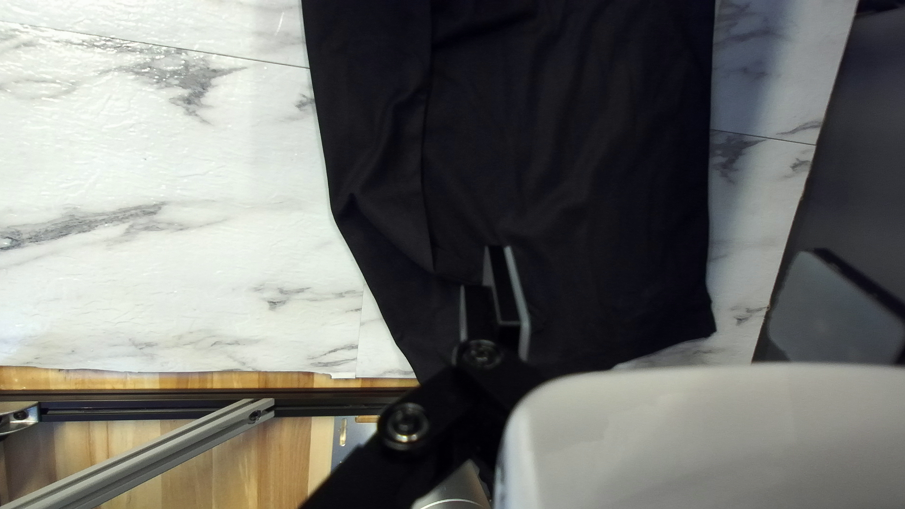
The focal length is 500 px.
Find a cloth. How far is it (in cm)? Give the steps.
Pixel: (576, 170)
Opposite edges: (329, 190), (707, 190)
Size in pixels = 707 - 329 = 378 px
Actual size ~ 37.7 cm
Depth = focal length * actual size / size in pixels = 500 * 37.7 / 378 = 49.9 cm
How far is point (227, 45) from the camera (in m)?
0.388
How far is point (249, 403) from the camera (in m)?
0.448
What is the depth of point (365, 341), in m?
0.475
